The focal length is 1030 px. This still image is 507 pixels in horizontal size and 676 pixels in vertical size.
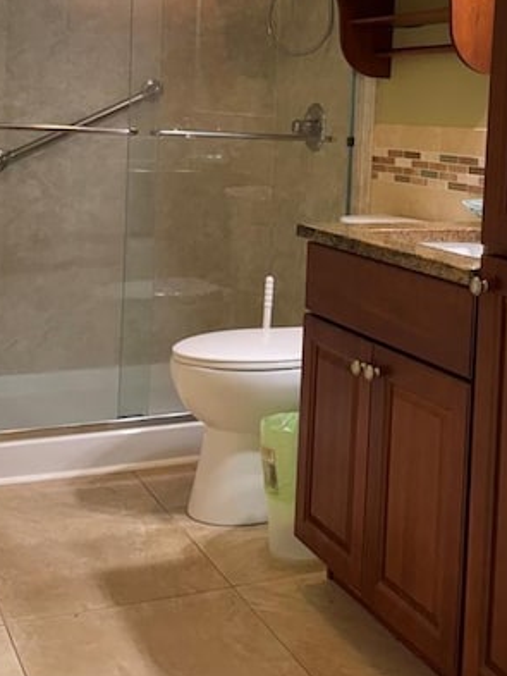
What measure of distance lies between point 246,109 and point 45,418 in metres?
1.27

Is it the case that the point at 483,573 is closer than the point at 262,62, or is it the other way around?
the point at 483,573

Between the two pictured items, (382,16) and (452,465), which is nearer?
(452,465)

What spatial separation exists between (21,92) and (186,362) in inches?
54.7

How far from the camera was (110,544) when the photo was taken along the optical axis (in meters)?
2.76

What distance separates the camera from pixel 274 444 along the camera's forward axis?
2.67m

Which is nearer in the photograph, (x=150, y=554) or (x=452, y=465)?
(x=452, y=465)

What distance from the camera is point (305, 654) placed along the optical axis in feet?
7.28

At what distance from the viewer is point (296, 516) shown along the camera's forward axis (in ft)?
8.18

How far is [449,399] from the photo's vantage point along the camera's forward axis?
1.85 metres

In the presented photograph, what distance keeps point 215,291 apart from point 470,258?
2.04 metres

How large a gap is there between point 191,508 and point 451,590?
117cm

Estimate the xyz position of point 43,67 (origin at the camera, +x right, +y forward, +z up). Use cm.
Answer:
(-73, 359, 94)

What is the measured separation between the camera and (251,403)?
108 inches

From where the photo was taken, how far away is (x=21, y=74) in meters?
3.57

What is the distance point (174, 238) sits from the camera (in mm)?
3731

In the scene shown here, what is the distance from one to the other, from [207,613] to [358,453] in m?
0.52

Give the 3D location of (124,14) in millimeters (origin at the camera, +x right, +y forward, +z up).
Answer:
(-458, 3594, 1138)

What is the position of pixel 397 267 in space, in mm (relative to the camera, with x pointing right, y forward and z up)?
(279, 1989, 136)

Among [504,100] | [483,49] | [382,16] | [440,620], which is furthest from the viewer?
[382,16]

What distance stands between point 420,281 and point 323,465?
594mm

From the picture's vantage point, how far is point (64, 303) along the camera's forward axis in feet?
12.3

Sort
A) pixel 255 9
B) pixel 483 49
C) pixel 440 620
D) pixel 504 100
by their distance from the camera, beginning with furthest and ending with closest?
pixel 255 9 → pixel 483 49 → pixel 440 620 → pixel 504 100
